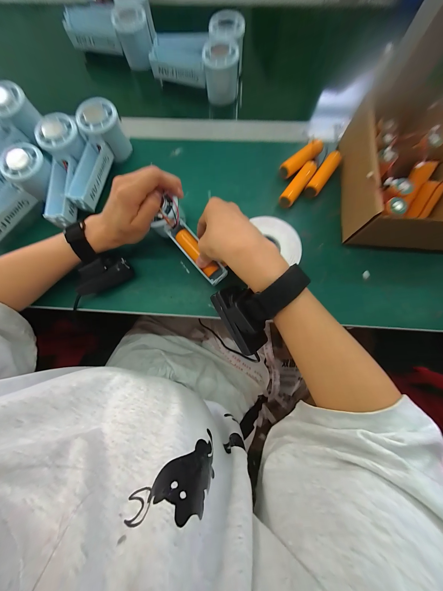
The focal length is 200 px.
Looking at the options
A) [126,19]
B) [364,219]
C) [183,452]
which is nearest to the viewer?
[183,452]

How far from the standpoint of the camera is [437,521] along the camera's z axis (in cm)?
11.5

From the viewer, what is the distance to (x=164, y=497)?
0.110 meters

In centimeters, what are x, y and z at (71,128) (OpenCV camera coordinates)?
(-21.2, -23.6, 28.7)

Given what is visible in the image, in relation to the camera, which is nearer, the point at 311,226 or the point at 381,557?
the point at 381,557

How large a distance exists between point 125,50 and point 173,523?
2.025 feet

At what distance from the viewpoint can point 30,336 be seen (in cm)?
29.6

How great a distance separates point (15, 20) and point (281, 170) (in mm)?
797

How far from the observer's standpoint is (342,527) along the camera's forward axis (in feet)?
0.343

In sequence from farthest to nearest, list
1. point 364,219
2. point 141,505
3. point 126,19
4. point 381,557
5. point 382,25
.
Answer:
point 382,25 → point 126,19 → point 364,219 → point 141,505 → point 381,557

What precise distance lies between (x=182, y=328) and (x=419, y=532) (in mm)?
409

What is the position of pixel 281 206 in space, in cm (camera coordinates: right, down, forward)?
(9.3, -13.7, 31.4)

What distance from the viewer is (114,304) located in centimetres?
29.4

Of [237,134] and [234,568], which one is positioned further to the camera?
[237,134]

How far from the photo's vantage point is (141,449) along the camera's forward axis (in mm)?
145

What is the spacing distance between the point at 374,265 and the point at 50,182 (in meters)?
0.481

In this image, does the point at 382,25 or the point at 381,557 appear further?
the point at 382,25

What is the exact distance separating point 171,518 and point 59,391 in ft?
0.445

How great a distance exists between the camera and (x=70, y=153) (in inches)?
11.46

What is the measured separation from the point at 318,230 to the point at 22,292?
42.2 centimetres

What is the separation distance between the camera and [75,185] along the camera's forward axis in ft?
0.945

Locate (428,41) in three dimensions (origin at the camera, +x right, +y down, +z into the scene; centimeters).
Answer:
(22.4, -27.4, 22.0)

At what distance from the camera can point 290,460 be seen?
168 mm
